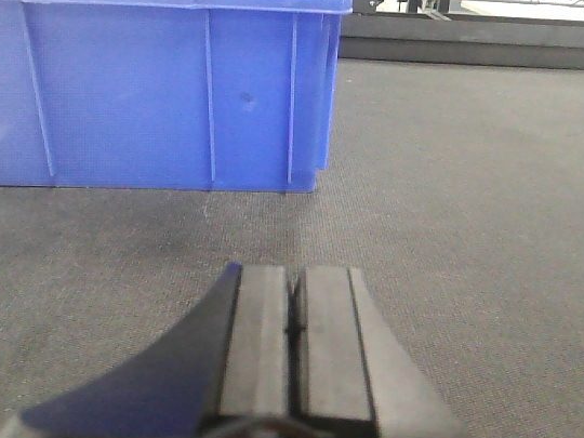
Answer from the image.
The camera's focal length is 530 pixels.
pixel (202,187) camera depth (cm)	46.9
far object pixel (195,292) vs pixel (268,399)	pixel (195,292)
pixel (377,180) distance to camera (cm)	51.4
